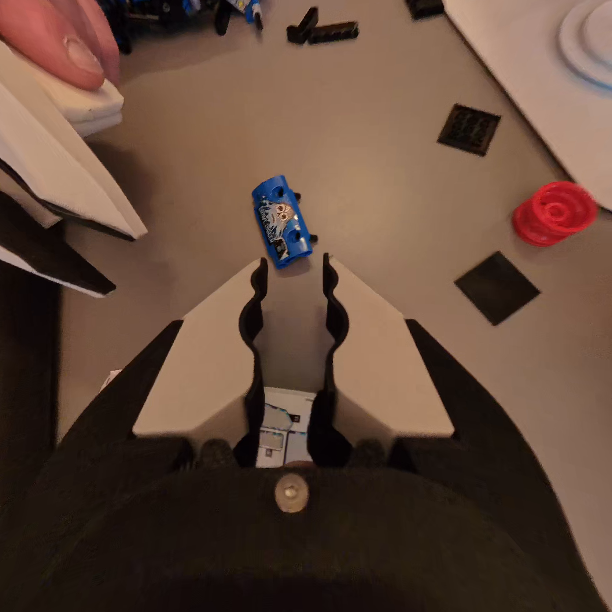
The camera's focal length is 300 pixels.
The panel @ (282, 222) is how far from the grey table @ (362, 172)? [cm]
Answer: About 6.8 cm.
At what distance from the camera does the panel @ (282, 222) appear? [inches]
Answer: About 6.9 in.
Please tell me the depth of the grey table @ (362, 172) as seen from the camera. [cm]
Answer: About 19.6 cm.
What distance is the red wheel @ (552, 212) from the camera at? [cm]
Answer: About 17.1 cm.
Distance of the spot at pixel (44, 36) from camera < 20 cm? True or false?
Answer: True.
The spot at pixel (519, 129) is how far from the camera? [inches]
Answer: About 7.6 in.
